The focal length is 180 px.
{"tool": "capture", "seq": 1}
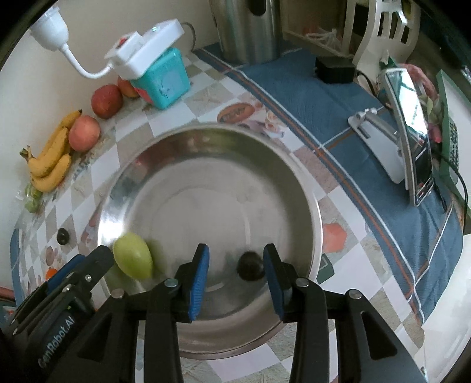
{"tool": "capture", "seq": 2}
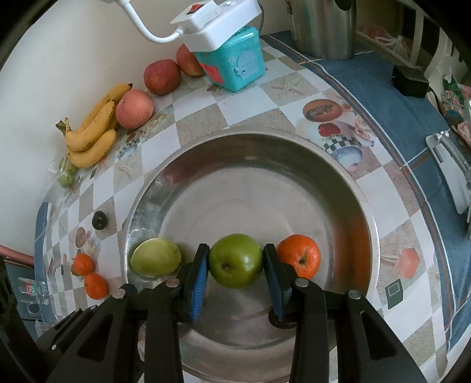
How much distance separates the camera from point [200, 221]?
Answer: 0.181 m
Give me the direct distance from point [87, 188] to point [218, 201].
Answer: 0.298 m
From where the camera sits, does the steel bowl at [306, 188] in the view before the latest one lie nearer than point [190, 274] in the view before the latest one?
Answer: Nope
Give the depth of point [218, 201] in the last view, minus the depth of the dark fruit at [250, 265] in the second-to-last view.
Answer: 0.031 m
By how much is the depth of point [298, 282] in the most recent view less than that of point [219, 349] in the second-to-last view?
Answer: 0.038 m
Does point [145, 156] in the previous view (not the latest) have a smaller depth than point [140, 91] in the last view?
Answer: Yep
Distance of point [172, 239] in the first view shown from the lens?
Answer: 0.182 m
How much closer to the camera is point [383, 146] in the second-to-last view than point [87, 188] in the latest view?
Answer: 0.098 m
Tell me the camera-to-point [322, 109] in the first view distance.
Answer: 0.210 m
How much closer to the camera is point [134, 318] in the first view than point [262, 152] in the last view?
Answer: 0.105 m
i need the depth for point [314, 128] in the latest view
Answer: 0.174 m
